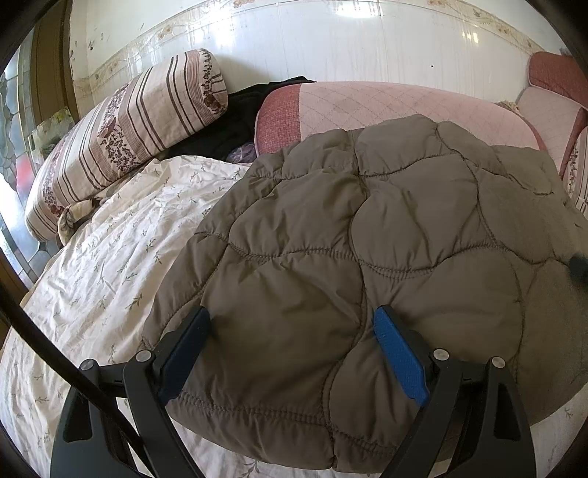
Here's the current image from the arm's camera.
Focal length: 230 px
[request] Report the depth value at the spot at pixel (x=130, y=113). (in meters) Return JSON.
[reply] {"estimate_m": 0.321}
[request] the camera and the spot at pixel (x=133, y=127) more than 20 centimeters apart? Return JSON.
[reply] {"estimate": true}
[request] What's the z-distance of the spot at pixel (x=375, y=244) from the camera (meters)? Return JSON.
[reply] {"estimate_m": 0.132}
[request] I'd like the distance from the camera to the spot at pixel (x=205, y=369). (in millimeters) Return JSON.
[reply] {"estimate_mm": 101}
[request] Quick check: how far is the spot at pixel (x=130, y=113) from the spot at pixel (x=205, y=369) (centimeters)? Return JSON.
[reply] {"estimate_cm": 50.4}
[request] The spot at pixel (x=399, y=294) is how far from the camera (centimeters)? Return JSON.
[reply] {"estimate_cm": 11.5}
